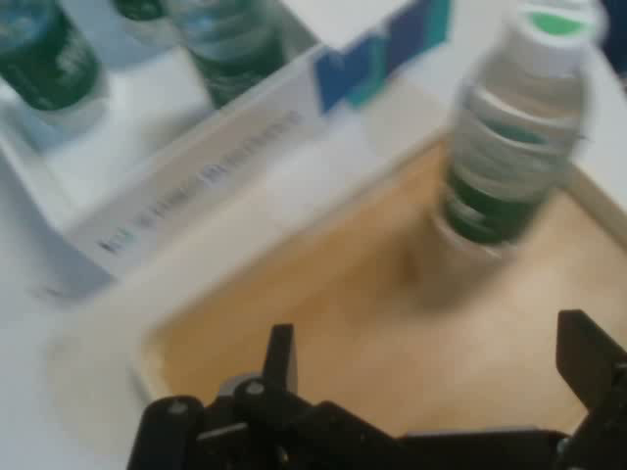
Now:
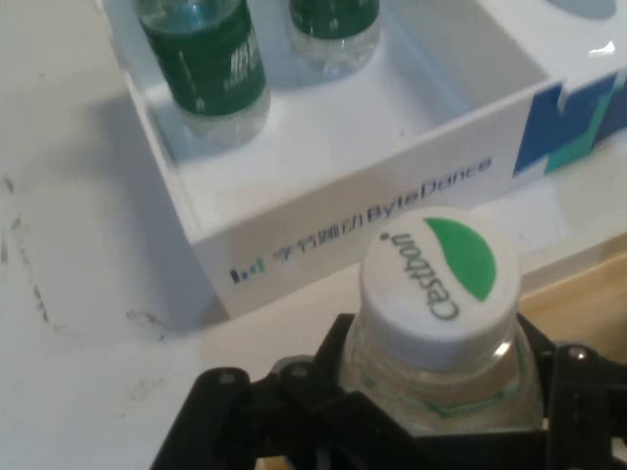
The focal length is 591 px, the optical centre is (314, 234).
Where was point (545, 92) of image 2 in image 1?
[320, 59]
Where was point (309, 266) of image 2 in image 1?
[169, 226]
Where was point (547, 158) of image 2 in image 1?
[344, 100]
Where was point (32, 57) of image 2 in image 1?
out of view
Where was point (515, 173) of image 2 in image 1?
[322, 116]
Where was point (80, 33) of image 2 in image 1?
out of view
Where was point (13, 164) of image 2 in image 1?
out of view
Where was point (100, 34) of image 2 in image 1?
out of view
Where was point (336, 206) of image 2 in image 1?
[175, 177]
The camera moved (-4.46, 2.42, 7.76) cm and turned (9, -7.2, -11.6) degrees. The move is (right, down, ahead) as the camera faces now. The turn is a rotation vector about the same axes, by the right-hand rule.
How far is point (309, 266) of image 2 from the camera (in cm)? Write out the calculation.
In image 1: (169, 226)
Lens distortion: small
Corrected for the turn = (169, 226) rotated by (-9, 7.2, 11.6) degrees = (240, 297)
Shift in x = 240 - 309 = -69 px
Pixels from centre = 240 - 314 = -74 px
Depth = (focal length * move right - pixels from centre * move ahead) / shift = (591 * (-4.46) - (-74) * 7.76) / (-69) = (-2635.86 - (-574.24)) / (-69) = -2061.62 / (-69) = 29.9 cm
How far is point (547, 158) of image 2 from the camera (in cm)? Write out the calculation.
In image 1: (344, 100)
Lens distortion: small
Corrected for the turn = (344, 100) rotated by (-9, 7.2, 11.6) degrees = (435, 209)
Shift in x = 435 - 547 = -112 px
Pixels from centre = 435 - 314 = 121 px
Depth = (focal length * move right - pixels from centre * move ahead) / shift = (591 * (-4.46) - 121 * 7.76) / (-112) = (-2635.86 - 938.96) / (-112) = -3574.82 / (-112) = 31.9 cm
